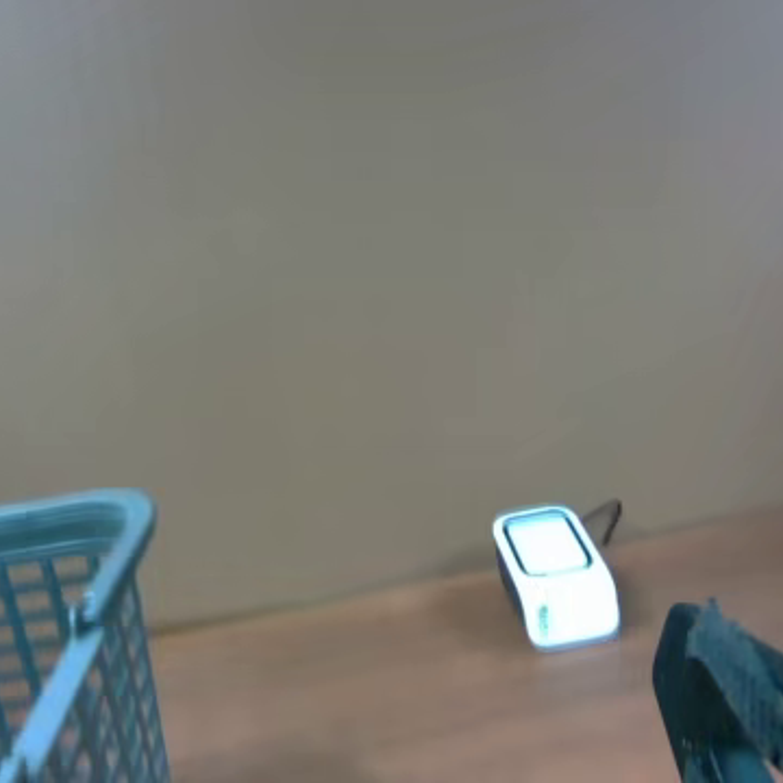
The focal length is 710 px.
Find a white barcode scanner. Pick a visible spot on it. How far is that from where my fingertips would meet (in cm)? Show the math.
Where the fingertips would meet: at (297, 642), depth ~ 9.5 cm
White barcode scanner: at (557, 579), depth ~ 66.9 cm
Forward = object depth - fingertip depth = 66.9 - 9.5 = 57.4 cm
Right of the fingertips ~ 24.2 cm
Down from the fingertips ~ 14.4 cm
Total distance = sqrt(forward**2 + right**2 + down**2) = sqrt(57.4**2 + 24.2**2 + 14.4**2) = 63.9 cm
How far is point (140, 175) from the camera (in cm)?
70.1
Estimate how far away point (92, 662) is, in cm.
31.9
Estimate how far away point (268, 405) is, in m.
0.770
